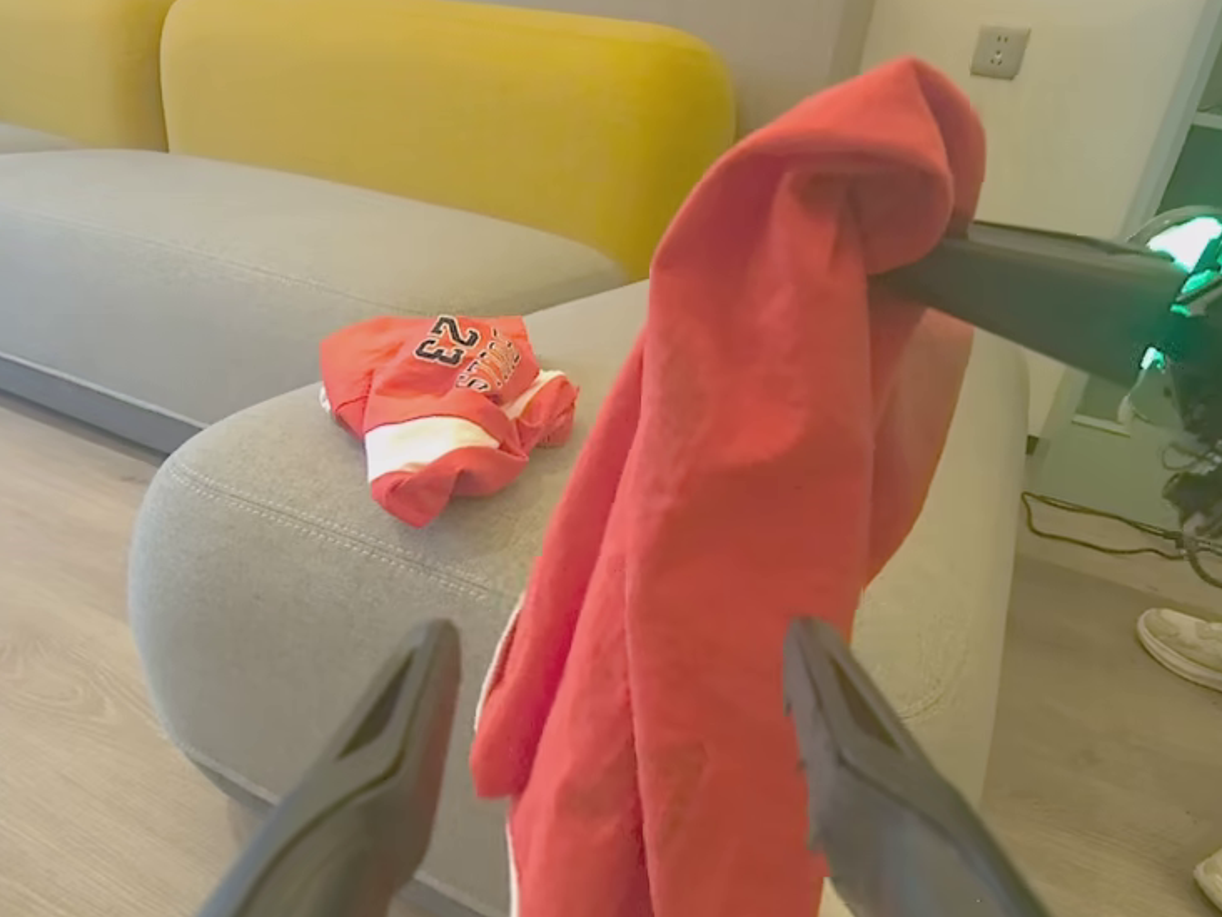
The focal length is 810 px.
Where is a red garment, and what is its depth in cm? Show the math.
Location: (438, 391)
Endpoints: (364, 439), (532, 352)
Size in the image = √((532 - 364)² + (439 - 352)²) = 189 px
Real size ≈ 11.7 cm
Distance = focal length · real size / size in the image = 810 · 11.7 / 189 = 50.1 cm
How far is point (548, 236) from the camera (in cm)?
133.5
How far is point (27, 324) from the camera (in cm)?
117.4
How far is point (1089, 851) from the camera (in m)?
0.81
